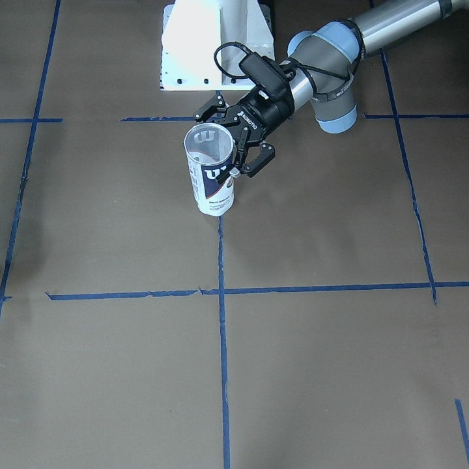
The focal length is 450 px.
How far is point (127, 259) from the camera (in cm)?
84.9
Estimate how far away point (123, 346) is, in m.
0.785
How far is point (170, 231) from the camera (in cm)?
88.0
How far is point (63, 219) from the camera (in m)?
0.877
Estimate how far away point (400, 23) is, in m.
0.851
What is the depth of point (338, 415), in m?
0.755
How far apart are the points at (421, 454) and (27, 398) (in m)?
0.655
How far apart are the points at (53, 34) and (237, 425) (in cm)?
97.0
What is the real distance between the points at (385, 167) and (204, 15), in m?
0.496
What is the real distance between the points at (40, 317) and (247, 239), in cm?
40.3
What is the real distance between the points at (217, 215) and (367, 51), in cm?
43.3
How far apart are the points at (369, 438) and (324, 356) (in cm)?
14.8
